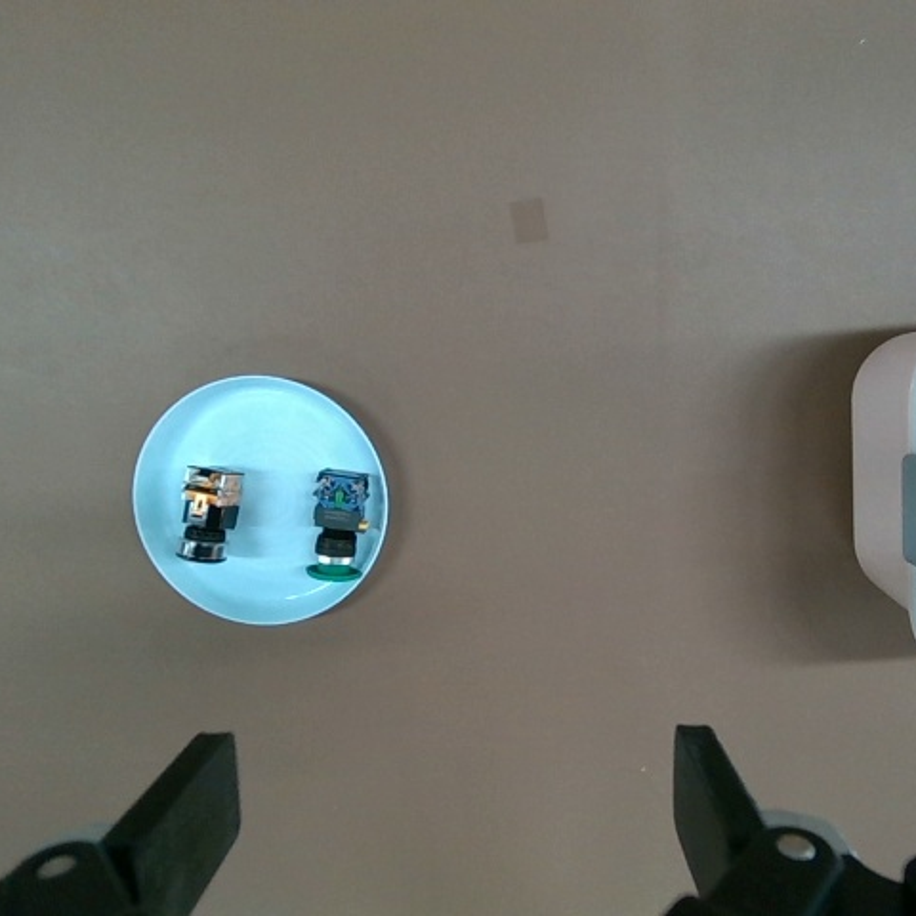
Q1. If the camera panned left, would the orange switch seen at (x=210, y=512)'s distance from the centre of the view grow?
A1. no

Q2. Pushed sideways the short way to the frame's border, which border does the orange switch seen at (x=210, y=512) hit, left or right?
A2. left

